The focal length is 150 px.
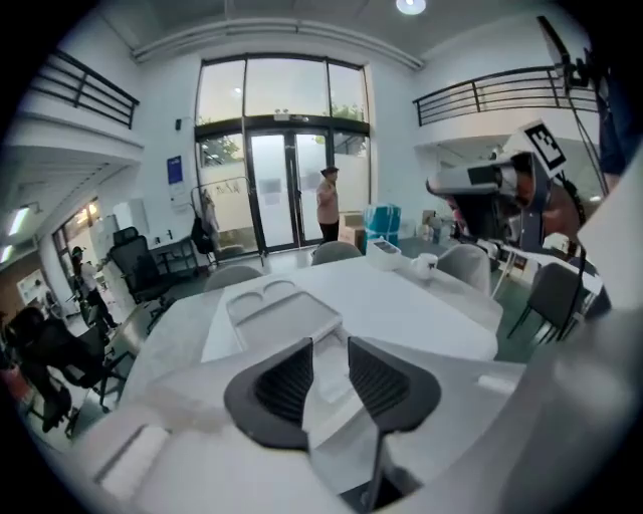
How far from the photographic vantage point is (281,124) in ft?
6.625

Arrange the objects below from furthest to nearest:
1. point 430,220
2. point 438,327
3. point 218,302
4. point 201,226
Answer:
point 430,220 > point 201,226 > point 218,302 > point 438,327

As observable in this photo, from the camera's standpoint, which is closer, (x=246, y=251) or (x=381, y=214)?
(x=381, y=214)

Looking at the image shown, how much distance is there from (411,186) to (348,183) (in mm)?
1581

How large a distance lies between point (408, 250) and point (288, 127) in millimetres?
3268

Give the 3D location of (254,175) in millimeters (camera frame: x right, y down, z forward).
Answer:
(-1224, -1498, 2281)

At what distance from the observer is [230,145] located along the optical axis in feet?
6.345

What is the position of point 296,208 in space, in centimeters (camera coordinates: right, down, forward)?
(-54.0, -101.0, 275.9)

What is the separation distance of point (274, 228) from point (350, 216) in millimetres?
1431

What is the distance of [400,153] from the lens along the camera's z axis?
8.764 feet

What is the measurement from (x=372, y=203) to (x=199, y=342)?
11.418ft

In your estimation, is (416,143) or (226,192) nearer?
(226,192)

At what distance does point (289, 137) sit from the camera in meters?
2.199

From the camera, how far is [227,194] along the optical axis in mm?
2185

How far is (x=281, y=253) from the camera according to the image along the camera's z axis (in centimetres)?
290.5

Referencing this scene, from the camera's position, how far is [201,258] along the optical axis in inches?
86.63

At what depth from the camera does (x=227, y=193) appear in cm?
217.6

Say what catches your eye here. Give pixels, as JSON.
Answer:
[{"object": "box", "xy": [284, 310]}]
